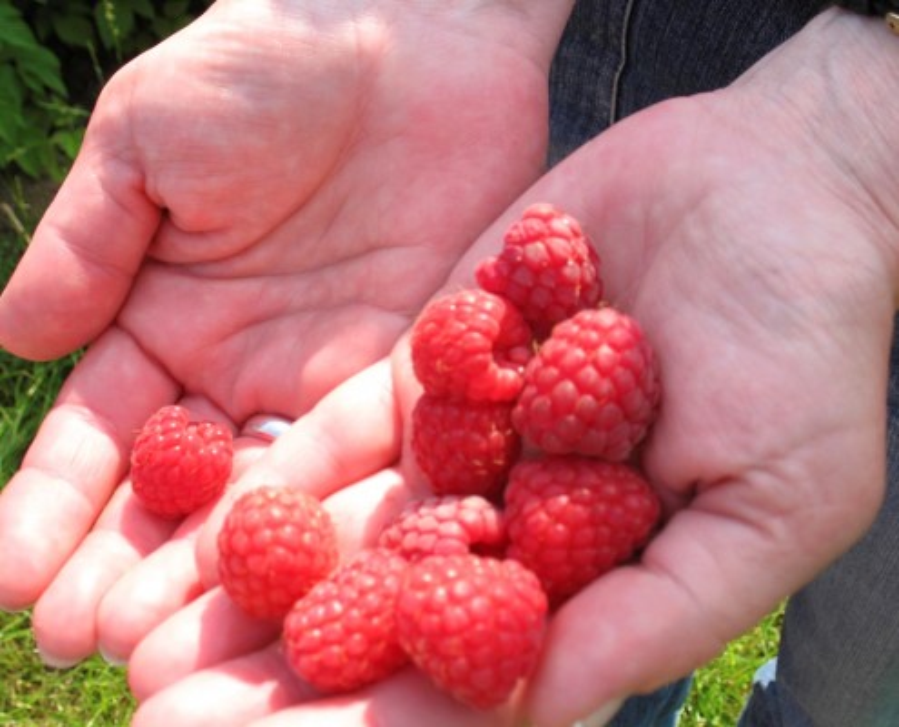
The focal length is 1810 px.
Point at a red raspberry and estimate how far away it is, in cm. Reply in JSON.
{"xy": [473, 624], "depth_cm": 25.5}
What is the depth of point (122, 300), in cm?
34.6
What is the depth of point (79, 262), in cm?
33.6
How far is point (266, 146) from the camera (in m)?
0.340
